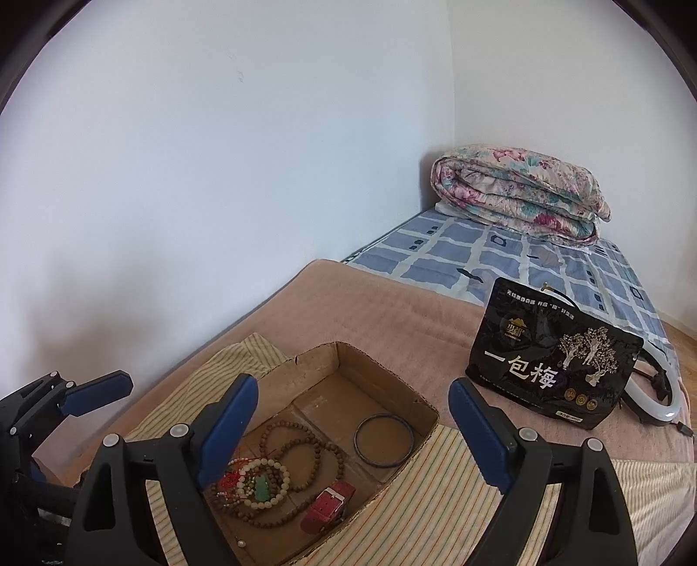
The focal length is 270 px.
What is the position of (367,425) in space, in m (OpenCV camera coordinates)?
(0.020, 0.146, 0.296)

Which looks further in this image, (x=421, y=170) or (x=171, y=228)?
(x=421, y=170)

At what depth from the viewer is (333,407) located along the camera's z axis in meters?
0.316

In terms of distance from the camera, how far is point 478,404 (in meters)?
0.091

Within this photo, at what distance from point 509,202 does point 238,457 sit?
1.087 meters

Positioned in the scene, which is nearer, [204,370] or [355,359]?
[355,359]

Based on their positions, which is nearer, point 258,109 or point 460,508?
point 460,508

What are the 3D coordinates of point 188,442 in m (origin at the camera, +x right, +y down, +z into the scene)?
(-0.052, 0.045, 0.066)

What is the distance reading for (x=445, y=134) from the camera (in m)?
1.076

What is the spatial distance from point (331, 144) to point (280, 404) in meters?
0.537

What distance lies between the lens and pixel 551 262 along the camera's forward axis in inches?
26.58

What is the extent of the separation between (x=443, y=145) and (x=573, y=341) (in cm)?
118.3

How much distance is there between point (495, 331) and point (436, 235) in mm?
594

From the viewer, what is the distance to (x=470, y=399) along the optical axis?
0.095 m

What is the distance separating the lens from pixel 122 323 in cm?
29.2

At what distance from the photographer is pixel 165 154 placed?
0.270 meters

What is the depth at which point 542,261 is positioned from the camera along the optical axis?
67.9cm

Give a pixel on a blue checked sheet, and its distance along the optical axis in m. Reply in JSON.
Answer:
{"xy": [479, 257], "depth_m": 0.684}
